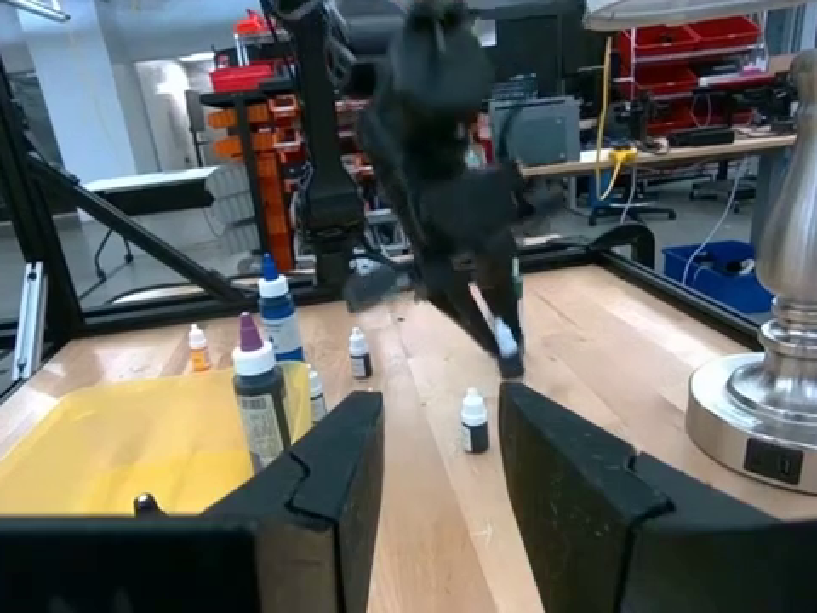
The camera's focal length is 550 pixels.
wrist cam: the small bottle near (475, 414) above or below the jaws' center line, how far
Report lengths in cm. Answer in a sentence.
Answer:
For the arm to point straight at the small bottle near (475, 414), its up/down shift in the gripper's own frame is 15.3 centimeters down.
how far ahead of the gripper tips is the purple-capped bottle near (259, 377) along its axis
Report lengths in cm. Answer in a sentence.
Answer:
The approach-axis offset between the TCP and the purple-capped bottle near (259, 377) is 22.1 centimeters.
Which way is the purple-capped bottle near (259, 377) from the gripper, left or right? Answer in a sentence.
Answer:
To bring the tool in line with the purple-capped bottle near (259, 377), nudge it left.
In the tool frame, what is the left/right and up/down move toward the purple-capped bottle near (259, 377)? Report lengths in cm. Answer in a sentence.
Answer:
To center the purple-capped bottle near (259, 377) on the tool axis, the gripper moves 9.5 centimeters left and 11.0 centimeters down.
